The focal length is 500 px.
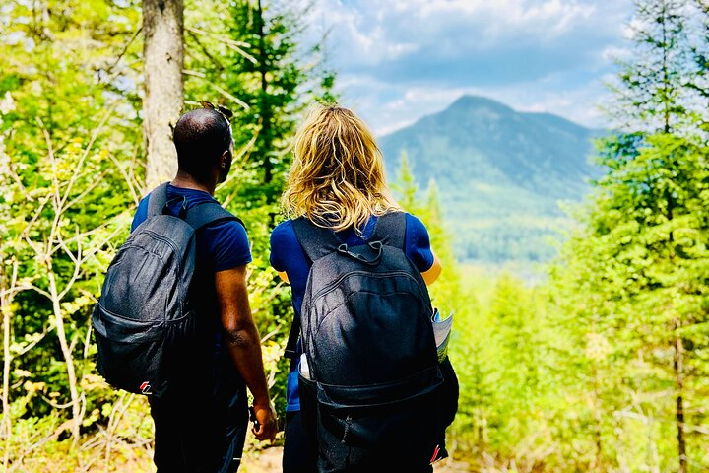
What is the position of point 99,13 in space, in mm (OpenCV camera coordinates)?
(-4058, -3556, 8008)

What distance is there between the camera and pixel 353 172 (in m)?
2.05

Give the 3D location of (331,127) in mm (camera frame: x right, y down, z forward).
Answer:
(-94, -442, 2041)

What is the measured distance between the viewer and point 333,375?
1.71 meters

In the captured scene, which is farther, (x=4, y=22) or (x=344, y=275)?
(x=4, y=22)

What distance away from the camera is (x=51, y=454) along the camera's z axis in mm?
4648

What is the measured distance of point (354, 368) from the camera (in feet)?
5.55

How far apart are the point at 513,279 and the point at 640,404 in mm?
30471

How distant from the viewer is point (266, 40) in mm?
10438

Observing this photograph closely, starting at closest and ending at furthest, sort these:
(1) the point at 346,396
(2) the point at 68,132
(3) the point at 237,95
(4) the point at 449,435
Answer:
(1) the point at 346,396 < (2) the point at 68,132 < (3) the point at 237,95 < (4) the point at 449,435

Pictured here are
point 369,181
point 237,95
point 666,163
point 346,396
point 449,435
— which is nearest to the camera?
point 346,396

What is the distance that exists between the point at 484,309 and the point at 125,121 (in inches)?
1745

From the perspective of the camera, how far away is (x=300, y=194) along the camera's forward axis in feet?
6.72

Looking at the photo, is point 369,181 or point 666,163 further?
point 666,163

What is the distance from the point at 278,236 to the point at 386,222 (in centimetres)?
43

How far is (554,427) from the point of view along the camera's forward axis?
18.7m

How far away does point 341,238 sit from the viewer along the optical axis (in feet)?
6.31

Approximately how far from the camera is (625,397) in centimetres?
1369

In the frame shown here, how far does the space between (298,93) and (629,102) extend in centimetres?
829

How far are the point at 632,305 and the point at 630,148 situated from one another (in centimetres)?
420

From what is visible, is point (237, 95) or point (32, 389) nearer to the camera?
point (32, 389)

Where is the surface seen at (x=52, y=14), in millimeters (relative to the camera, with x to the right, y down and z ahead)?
(-6933, -5101, 11539)

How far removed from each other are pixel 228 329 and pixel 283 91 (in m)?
8.90
